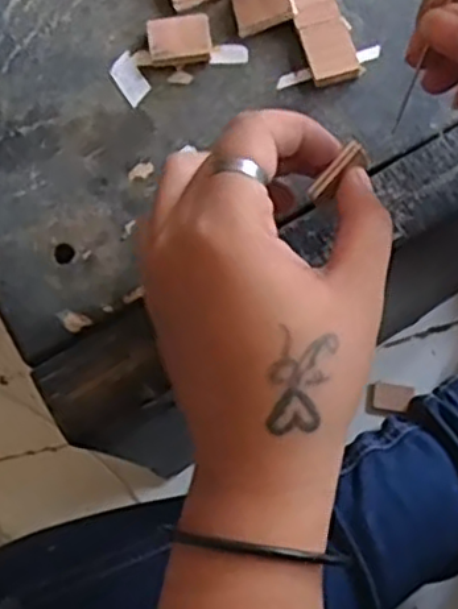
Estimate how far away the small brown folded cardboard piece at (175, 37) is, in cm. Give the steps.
Edge pixels: (147, 40), (212, 41)
Real span ≈ 2.7 cm
Span in the image = √((212 − 147)² + (41 − 40)²) = 65 px
Focal length ≈ 810 px
Depth = focal length × real span ÷ span in the image = 810 × 2.7 ÷ 65 = 33.6 cm
